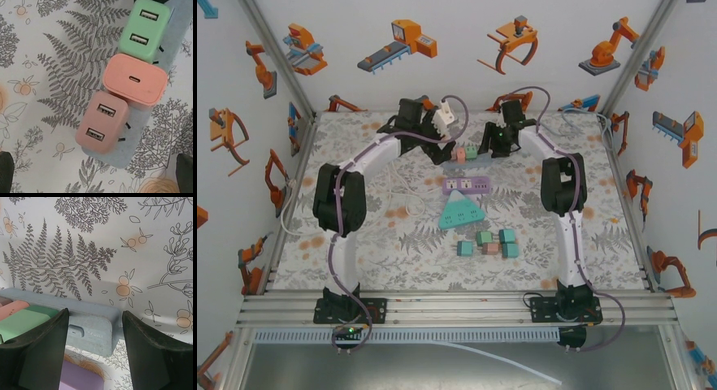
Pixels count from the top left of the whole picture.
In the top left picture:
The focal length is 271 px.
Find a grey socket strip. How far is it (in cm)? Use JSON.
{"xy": [113, 158], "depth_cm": 22.7}
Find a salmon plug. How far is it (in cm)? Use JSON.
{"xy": [135, 79], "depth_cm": 18.8}
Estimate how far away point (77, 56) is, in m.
0.264
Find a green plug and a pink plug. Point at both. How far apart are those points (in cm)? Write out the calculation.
Green plug: pixel (144, 30), depth ≈ 18.3 cm
Pink plug: pixel (103, 121), depth ≈ 18.4 cm
Offset across the image ≈ 6.8 cm
Depth offset = 18.4 − 18.3 = 0.1 cm
Straight-line distance = √(offset across the image² + depth offset²) = √(6.8² + 0.1²) = 6.8 cm
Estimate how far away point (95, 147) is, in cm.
18.4
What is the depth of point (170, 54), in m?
0.225
